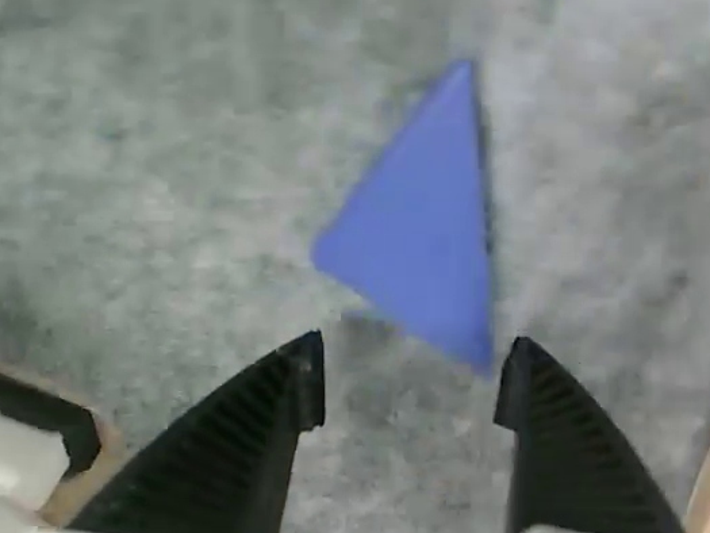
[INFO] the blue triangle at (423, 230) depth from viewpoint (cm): 12.0
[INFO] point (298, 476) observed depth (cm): 15.9
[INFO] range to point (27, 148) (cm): 11.8
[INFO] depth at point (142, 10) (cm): 10.6
